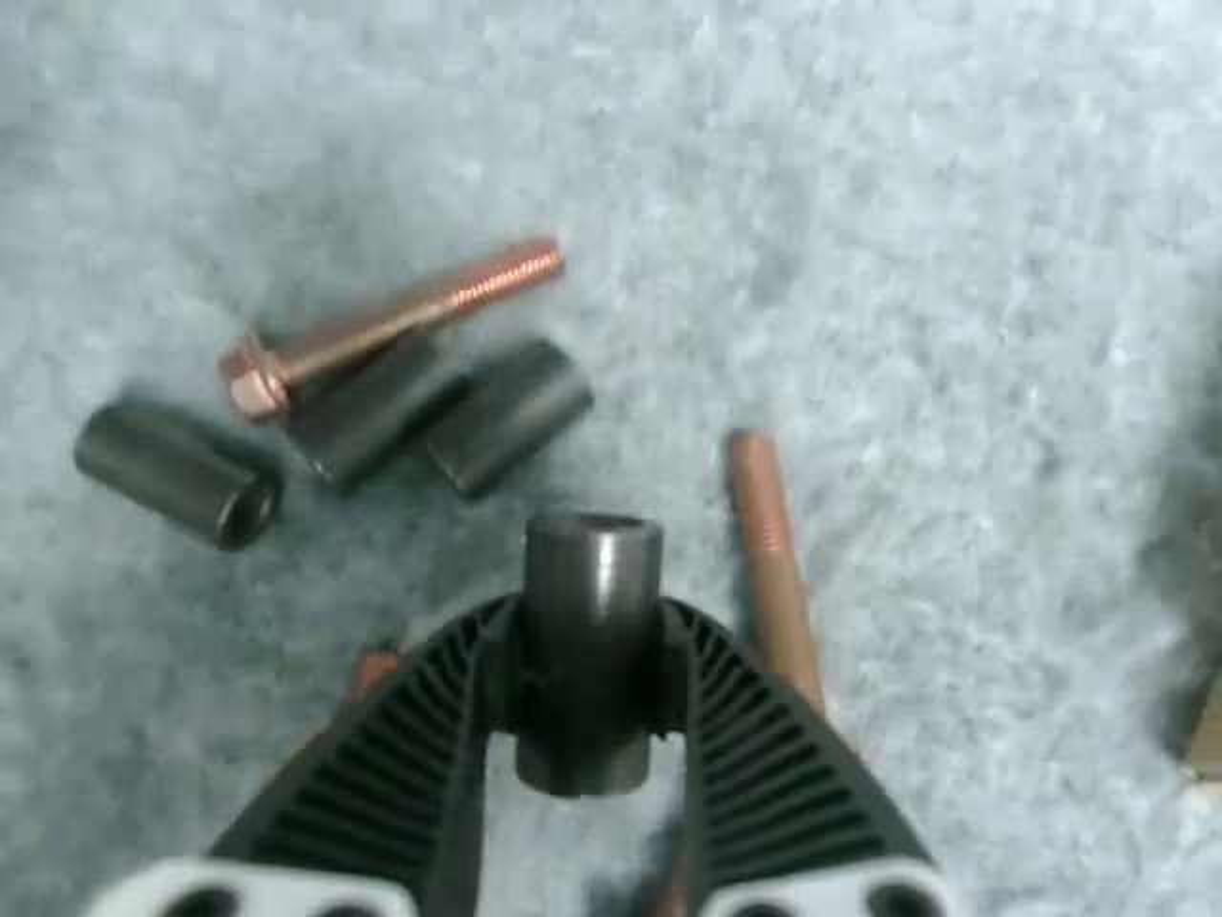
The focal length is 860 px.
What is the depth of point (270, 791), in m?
0.085
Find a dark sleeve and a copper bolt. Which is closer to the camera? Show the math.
Dark sleeve: pixel (592, 575), depth ≈ 11.6 cm
Copper bolt: pixel (390, 325), depth ≈ 17.8 cm
Depths: 11.6 < 17.8
Closer to the camera: dark sleeve
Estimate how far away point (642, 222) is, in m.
0.199
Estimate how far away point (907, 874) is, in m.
0.074
